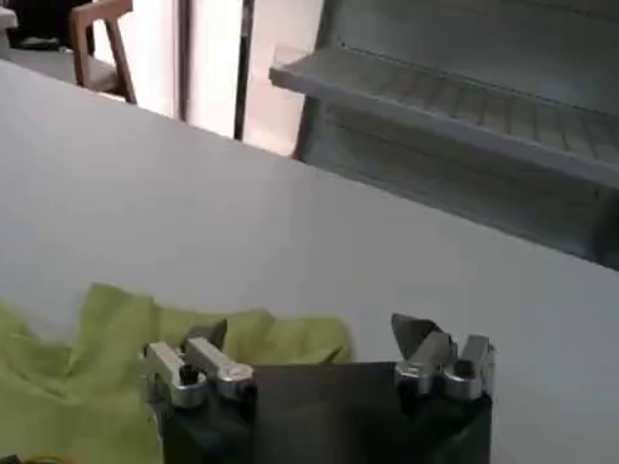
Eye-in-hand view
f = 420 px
<question>Depth reading at pixel 459,33? Use centimetres.</question>
<answer>110.6 cm</answer>
<question>Is pixel 294,184 more than 21 cm from where the picture was taken? Answer yes or no.</question>
<answer>yes</answer>
<question>Would you say pixel 585,226 lies more than 230 cm from where the camera is? Answer yes or no.</question>
<answer>no</answer>
